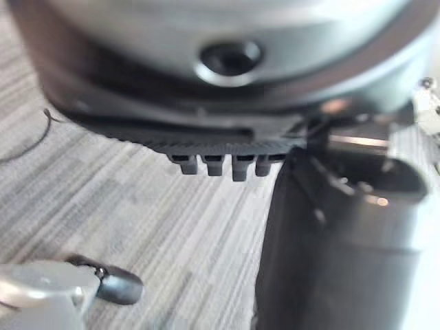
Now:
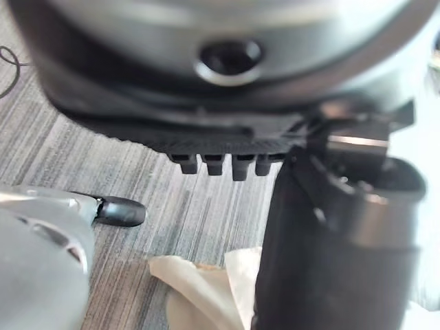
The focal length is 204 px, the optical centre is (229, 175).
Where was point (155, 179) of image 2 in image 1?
[161, 254]
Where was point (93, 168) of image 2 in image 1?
[107, 233]
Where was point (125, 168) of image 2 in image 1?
[136, 239]
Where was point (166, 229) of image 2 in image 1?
[156, 314]
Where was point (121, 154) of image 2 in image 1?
[137, 223]
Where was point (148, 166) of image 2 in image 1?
[159, 240]
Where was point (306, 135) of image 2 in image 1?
on the gripper
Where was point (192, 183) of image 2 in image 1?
[196, 265]
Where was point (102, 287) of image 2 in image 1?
out of view
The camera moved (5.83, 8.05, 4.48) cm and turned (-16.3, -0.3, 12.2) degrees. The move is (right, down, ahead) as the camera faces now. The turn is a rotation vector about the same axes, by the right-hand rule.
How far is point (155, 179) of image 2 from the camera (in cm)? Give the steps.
Same point in image 1: (161, 254)
Lens distortion: small
Corrected for the turn = (161, 254) rotated by (16.3, 0.3, -12.2) degrees = (178, 204)
Disparity in y = 204 - 179 = 25 px
Pixels from centre = 204 - 175 = 29 px
Depth = (focal length * move down - pixels from centre * move ahead) / disparity = (204 * 8.05 - 29 * 4.48) / 25 = (1642.2 - 129.92) / 25 = 1512.28 / 25 = 60.5 cm
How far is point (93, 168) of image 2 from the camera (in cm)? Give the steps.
Same point in image 1: (107, 233)
Lens distortion: small
Corrected for the turn = (107, 233) rotated by (16.3, 0.3, -12.2) degrees = (123, 196)
Disparity in x = 123 - 93 = 30 px
Pixels from centre = 123 - 229 = -106 px
Depth = (focal length * move right - pixels from centre * move ahead) / disparity = (204 * 5.83 - (-106) * 4.48) / 30 = (1189.32 - (-474.88)) / 30 = 1664.2 / 30 = 55.5 cm
